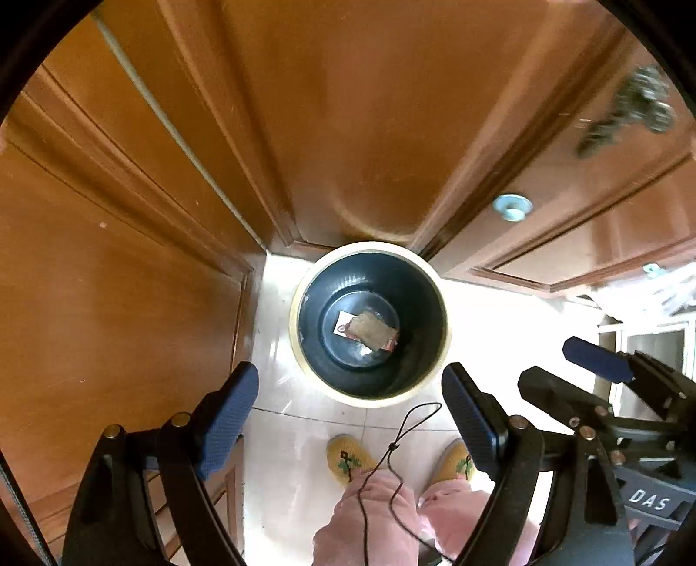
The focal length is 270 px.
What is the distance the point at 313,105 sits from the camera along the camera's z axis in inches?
6.35

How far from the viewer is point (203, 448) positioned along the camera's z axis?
63mm

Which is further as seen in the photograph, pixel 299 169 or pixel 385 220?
pixel 385 220

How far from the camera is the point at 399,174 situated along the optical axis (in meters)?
0.232

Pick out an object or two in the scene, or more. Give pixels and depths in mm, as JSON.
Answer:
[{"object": "bin", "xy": [300, 335], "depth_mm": 382}]

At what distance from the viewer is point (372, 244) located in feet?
1.290

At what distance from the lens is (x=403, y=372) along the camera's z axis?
446mm

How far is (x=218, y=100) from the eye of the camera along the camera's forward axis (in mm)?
155

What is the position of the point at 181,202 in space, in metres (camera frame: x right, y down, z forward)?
(-0.181, -0.101, 0.242)

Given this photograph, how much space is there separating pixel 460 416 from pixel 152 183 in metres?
0.287

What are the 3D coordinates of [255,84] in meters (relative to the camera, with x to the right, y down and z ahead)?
(-0.065, -0.150, 0.140)

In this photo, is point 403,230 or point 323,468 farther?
point 323,468

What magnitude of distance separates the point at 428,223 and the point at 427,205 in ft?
0.140

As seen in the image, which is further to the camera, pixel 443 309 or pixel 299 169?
pixel 443 309

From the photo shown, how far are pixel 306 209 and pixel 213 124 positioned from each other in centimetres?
18.1

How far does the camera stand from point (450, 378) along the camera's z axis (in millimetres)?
102

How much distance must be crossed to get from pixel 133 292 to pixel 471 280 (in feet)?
1.963

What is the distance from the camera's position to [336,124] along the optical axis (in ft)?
0.596
